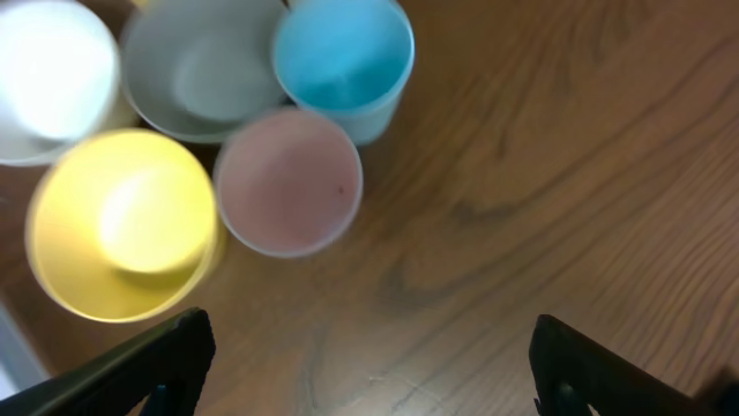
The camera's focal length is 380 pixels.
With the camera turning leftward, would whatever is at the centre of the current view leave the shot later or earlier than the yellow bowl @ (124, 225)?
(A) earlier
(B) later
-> A
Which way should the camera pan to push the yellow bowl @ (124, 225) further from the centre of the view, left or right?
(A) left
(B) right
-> B
